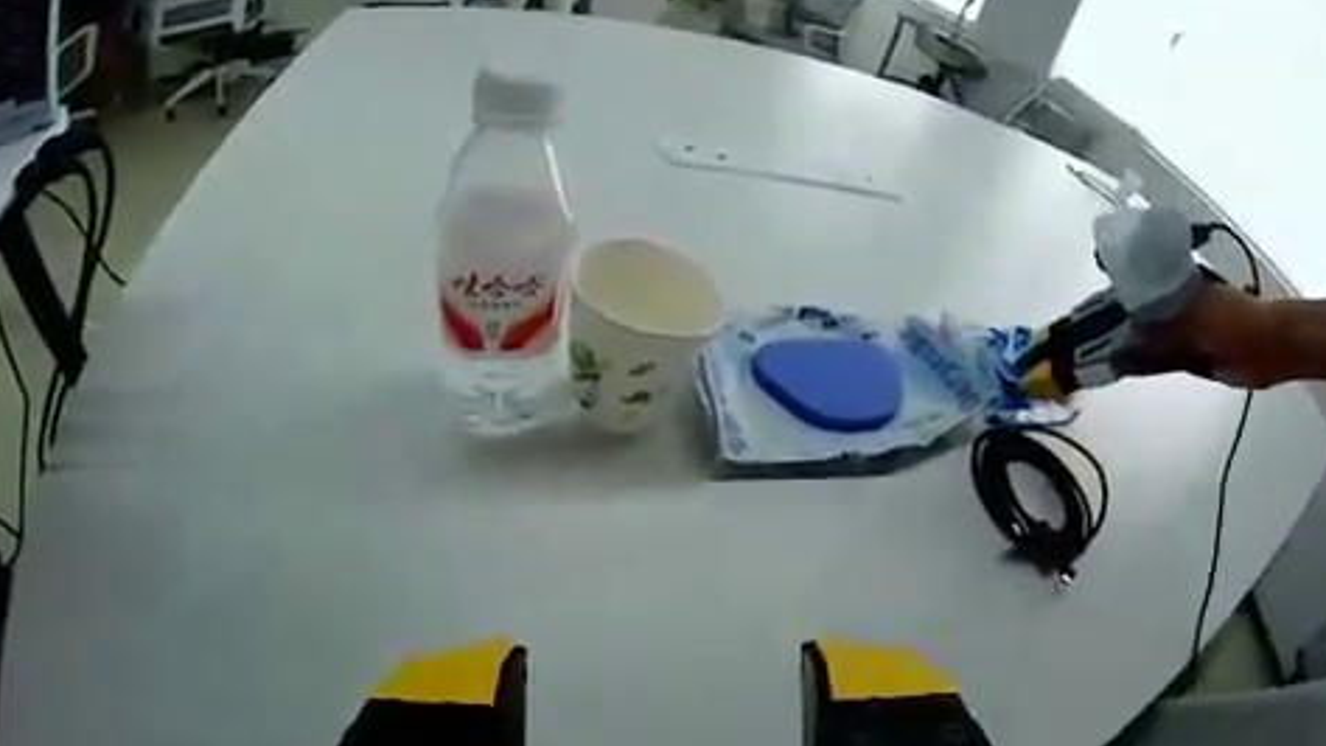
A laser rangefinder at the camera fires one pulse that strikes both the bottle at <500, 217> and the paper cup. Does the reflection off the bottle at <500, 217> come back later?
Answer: no
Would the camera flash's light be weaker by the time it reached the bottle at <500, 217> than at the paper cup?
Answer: no
